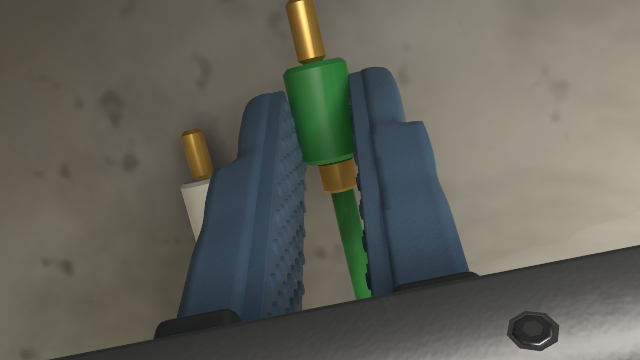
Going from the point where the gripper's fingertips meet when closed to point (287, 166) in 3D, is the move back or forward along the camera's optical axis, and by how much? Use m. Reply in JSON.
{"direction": "back", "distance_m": 0.024}

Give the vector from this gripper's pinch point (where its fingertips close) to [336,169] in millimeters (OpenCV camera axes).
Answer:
(3, 14, -5)

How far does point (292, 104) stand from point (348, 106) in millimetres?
14

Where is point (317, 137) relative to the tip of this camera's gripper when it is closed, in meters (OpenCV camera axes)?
(-0.002, 0.006, -0.009)

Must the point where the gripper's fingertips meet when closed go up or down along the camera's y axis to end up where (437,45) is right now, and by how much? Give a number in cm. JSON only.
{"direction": "up", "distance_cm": 2.5}

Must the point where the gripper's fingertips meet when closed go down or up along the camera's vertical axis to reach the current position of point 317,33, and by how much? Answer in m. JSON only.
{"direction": "up", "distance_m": 0.019}

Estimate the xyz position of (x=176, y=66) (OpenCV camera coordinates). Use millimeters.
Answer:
(-47, -37, 196)

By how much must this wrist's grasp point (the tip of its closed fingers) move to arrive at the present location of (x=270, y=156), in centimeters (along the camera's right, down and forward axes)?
(-1.2, 1.1, -2.9)

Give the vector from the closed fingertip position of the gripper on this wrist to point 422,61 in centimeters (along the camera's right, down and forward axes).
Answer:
(3.0, -2.1, 3.6)

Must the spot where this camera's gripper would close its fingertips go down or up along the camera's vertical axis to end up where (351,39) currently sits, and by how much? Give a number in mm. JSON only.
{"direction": "up", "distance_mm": 28}

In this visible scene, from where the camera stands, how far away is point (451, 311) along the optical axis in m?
0.063

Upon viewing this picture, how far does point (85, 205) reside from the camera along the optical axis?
0.209 m

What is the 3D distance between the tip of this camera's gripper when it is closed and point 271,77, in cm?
4.8

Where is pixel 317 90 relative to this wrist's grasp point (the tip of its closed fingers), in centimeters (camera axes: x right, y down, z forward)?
(-0.2, -0.5, -1.1)

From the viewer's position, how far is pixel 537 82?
18.5 cm

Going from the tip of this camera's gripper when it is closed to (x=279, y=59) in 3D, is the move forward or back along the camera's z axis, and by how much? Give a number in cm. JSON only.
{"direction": "forward", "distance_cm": 4.1}

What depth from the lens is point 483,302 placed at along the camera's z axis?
0.205 ft

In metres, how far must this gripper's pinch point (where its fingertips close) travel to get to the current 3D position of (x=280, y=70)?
0.047

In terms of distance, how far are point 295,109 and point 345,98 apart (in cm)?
1.2

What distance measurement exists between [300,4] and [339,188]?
0.147 ft
